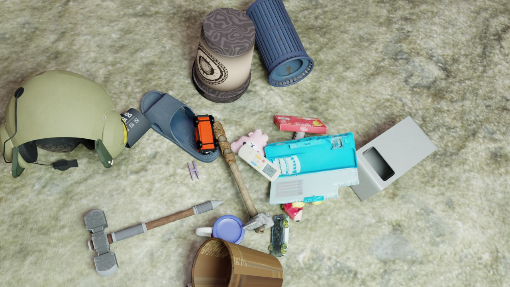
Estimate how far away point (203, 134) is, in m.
0.901
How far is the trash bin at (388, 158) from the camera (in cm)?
101.1
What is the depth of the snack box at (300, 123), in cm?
102.9
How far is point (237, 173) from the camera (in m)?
0.897
